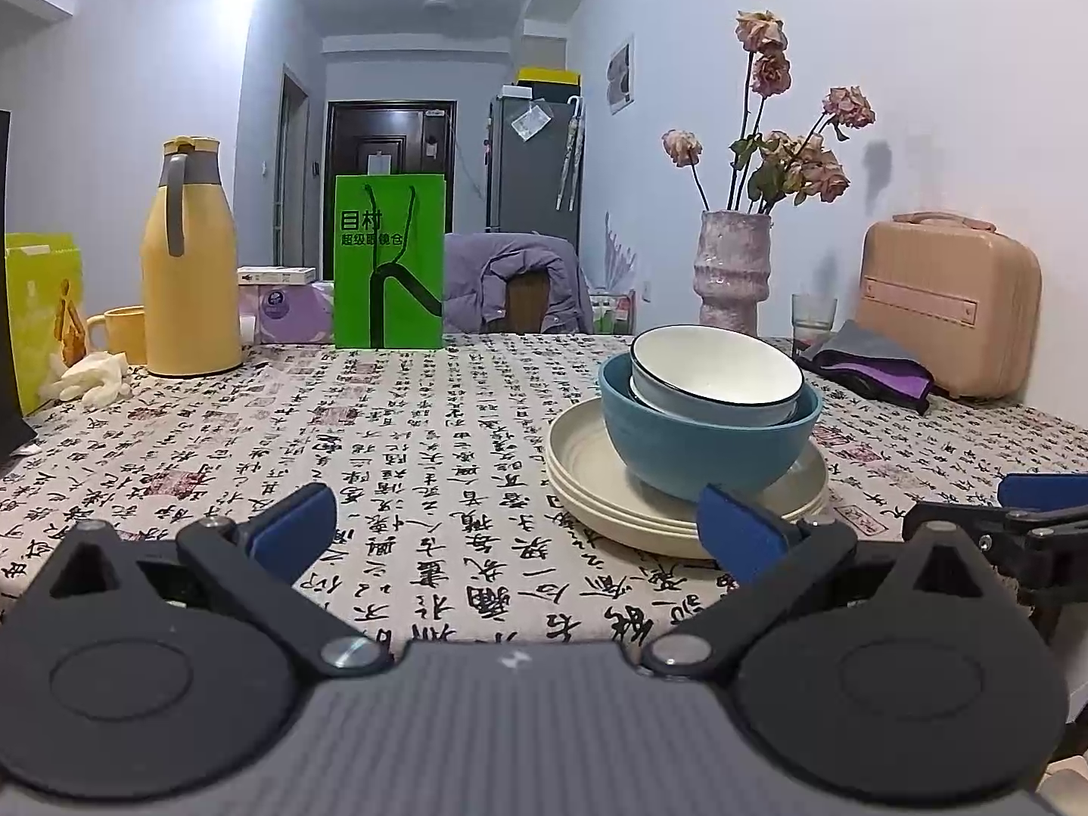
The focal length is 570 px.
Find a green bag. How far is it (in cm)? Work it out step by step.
Position in the image: (388, 246)
Endpoints: (334, 261), (442, 261)
Apparent size = 442 - 334 = 108 px
True size: about 17.3 cm
Depth = focal length * true size / apparent size = 570 * 17.3 / 108 = 91.3 cm
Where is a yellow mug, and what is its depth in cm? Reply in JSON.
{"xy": [123, 324], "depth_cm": 68.3}
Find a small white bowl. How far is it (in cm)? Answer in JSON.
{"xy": [711, 375], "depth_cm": 36.8}
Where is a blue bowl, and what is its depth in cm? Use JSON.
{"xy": [673, 454], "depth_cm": 30.5}
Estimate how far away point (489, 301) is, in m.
1.573
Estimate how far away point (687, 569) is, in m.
0.299
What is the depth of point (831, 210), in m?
1.111
